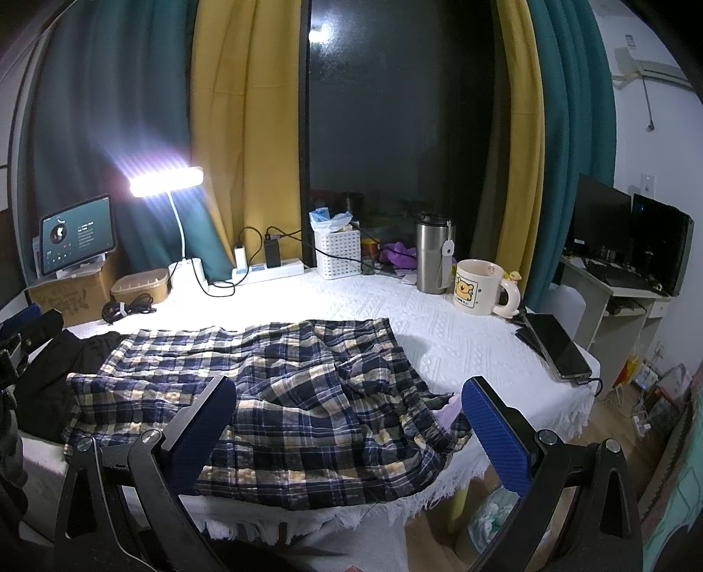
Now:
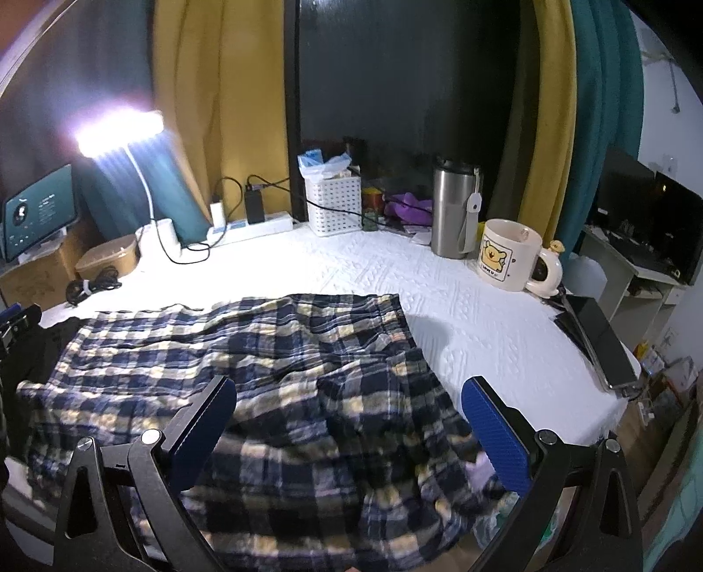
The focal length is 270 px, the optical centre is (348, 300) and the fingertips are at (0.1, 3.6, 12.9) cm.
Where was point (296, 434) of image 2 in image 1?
[321, 395]
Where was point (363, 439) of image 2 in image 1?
[364, 398]
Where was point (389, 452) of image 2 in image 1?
[381, 405]
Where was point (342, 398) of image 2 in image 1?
[350, 377]
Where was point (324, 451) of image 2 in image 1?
[340, 404]
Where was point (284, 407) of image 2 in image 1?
[313, 379]
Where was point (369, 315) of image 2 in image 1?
[367, 332]
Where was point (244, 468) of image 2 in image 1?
[285, 418]
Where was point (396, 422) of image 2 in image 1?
[385, 386]
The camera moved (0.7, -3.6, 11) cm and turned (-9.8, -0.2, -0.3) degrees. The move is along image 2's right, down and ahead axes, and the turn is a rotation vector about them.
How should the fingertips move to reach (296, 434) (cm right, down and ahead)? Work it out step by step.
Same point in image 1: (321, 395)
Lens distortion: too large to triangulate
Depth ≈ 15.3 cm
Right of the camera ≈ -3.3 cm
Down from the camera ≈ 8.4 cm
From the fingertips = (right, down, depth) − fingertips = (-3.3, 8.4, 15.3) − (0.1, 3.6, 12.9) = (-3.4, 4.8, 2.4) cm
Would closing now pinch that exact spot? no
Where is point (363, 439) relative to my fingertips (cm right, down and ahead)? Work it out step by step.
Same point in image 1: (364, 398)
Lens distortion: too large to triangulate
Depth ≈ 15.1 cm
Right of the camera ≈ 0.9 cm
Down from the camera ≈ 8.5 cm
From the fingertips = (right, down, depth) − fingertips = (0.9, 8.5, 15.1) − (0.1, 3.6, 12.9) = (0.8, 4.9, 2.2) cm
Would closing now pinch that exact spot? no
